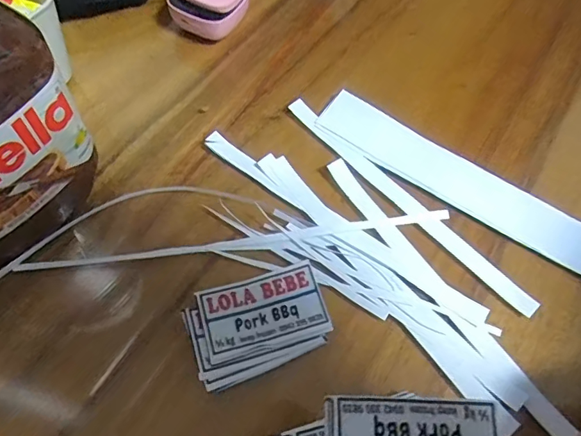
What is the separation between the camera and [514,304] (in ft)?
0.98

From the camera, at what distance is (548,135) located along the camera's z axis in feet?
1.17

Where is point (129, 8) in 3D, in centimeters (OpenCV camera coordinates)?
(-13.6, -17.6, 39.9)

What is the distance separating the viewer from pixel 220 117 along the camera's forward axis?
354mm

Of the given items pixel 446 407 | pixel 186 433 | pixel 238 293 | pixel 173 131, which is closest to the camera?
pixel 446 407

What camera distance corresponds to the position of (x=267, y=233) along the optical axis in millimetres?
307

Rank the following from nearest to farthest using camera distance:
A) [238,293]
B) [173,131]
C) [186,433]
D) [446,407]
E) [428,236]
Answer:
[446,407] → [186,433] → [238,293] → [428,236] → [173,131]

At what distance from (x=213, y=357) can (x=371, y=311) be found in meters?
0.10

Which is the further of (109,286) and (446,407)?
(109,286)

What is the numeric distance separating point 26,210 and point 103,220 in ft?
0.17

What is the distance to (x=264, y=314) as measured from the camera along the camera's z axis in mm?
278

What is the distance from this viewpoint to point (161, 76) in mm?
376

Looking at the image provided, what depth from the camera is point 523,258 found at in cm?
31.6

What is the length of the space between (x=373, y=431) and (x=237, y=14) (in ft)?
1.03

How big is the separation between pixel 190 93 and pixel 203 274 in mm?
150

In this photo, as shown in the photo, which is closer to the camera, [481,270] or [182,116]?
[481,270]

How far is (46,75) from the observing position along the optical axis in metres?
0.23

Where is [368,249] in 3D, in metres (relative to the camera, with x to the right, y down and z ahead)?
(0.050, 0.020, 0.306)

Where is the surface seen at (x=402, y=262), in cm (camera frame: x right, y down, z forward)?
(7.1, 2.8, 30.3)

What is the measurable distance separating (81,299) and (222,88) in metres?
0.18

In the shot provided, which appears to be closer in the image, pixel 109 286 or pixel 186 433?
pixel 186 433

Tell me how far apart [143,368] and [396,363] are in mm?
146

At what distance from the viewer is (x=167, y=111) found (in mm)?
358
